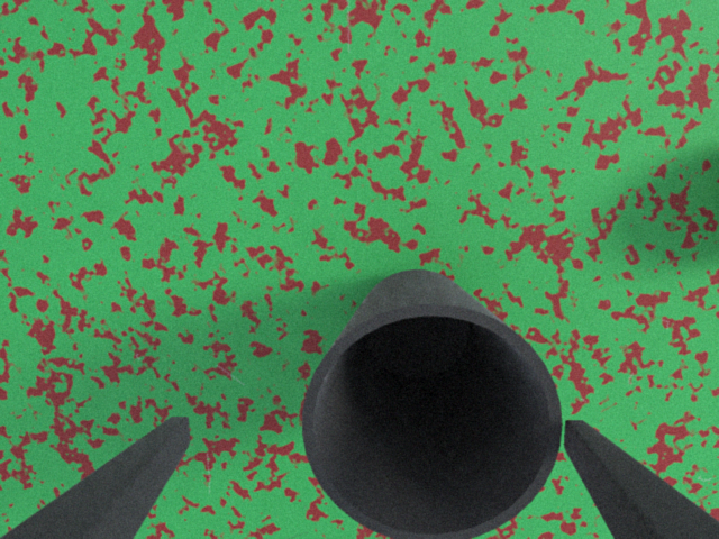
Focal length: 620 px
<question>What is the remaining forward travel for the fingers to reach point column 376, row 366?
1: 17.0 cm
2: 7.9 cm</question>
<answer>2</answer>
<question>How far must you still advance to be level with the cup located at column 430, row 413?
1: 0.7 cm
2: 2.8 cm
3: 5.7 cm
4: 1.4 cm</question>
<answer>3</answer>
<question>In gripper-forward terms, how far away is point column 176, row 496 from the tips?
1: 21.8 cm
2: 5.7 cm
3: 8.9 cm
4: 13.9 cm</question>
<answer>3</answer>
